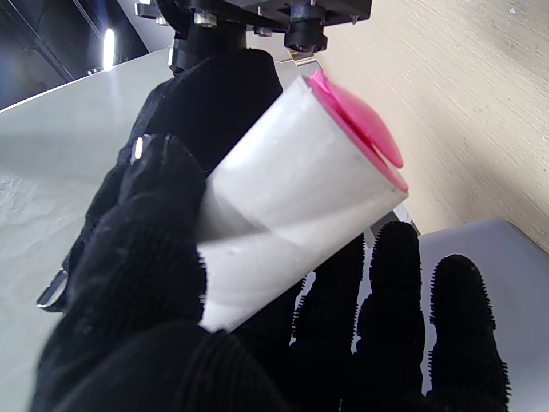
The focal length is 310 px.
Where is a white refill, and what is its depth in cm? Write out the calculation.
Position in the image: (299, 192)
Opposite edges: (219, 164), (313, 268)
Size in pixels = sqrt((313 - 219)^2 + (268 - 164)^2) = 140 px
Real size ≈ 4.4 cm
Depth = focal length * real size / size in pixels = 310 * 4.4 / 140 = 9.7 cm
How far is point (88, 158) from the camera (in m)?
0.824
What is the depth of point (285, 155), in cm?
8.8
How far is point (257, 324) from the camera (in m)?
0.119
